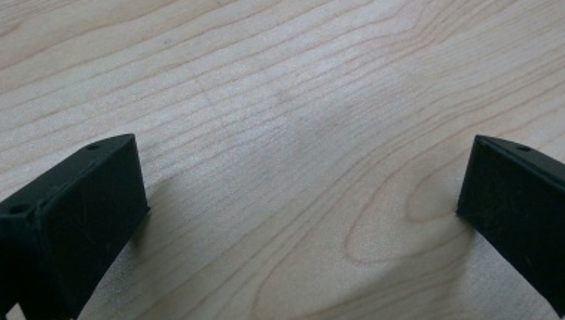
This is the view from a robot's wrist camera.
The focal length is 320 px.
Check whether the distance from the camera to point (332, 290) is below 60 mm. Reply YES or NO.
NO.
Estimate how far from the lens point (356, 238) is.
94 mm.
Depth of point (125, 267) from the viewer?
90 mm.
